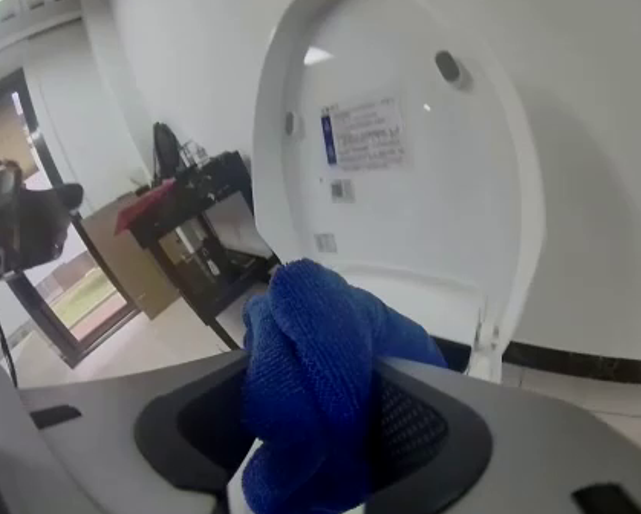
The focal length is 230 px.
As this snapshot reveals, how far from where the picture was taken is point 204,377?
7.4 cm

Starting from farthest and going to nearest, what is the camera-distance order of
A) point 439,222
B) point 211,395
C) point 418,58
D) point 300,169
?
point 300,169 > point 439,222 > point 418,58 > point 211,395

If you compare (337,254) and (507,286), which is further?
(337,254)

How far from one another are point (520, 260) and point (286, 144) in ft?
1.337

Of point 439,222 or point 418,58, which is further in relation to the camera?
point 439,222

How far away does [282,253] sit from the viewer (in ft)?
1.671

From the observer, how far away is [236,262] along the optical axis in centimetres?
114.6

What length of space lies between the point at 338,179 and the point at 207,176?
633 mm

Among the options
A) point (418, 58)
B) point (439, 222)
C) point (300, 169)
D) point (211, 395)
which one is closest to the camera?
point (211, 395)

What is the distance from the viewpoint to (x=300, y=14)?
235 mm

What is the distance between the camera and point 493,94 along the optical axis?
175 mm

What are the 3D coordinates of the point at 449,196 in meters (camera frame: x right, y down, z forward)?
(0.165, -0.074, 0.266)

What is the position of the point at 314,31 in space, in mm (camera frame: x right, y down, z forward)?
(-8, -338, 253)

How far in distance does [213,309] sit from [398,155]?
91.7 cm

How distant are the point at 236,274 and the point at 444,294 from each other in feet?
3.004

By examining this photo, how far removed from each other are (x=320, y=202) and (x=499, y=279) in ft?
1.008

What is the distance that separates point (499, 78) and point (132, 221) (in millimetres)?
924

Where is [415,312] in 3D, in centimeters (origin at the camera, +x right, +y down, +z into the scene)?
(14.7, 8.9, 34.6)

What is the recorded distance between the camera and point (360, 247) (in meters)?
0.399

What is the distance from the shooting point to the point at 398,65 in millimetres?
223

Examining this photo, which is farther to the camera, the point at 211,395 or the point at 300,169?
the point at 300,169

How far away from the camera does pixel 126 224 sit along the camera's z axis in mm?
608

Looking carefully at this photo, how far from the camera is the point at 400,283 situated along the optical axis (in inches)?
15.13
